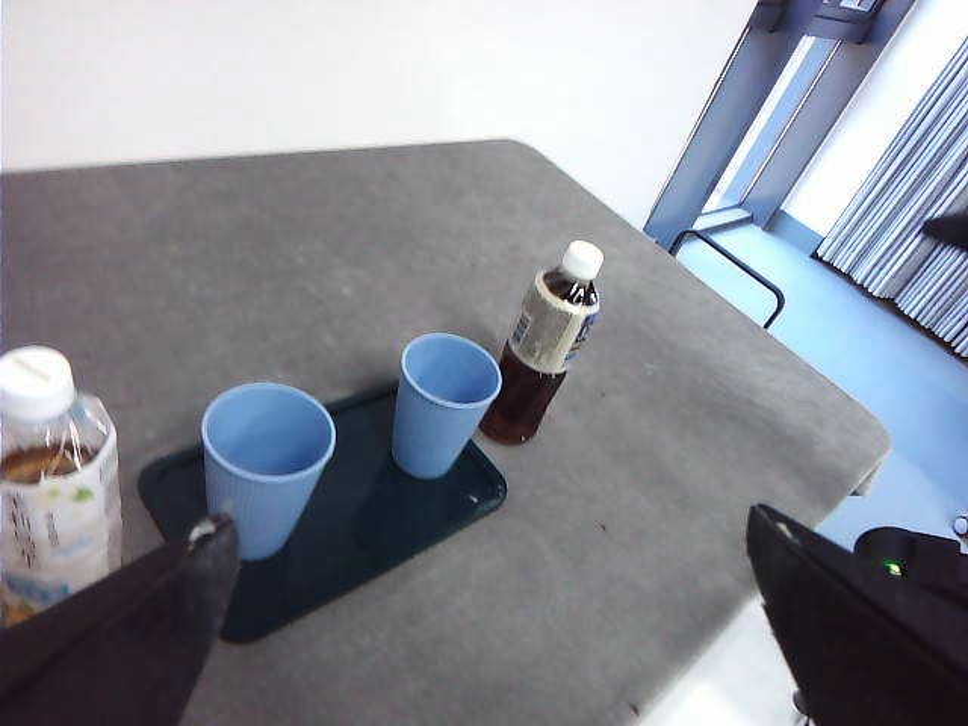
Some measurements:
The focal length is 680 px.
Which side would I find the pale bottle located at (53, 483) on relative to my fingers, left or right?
Left
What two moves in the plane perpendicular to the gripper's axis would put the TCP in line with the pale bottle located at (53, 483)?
204 mm left, 91 mm down
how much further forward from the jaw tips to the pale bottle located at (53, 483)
172 mm
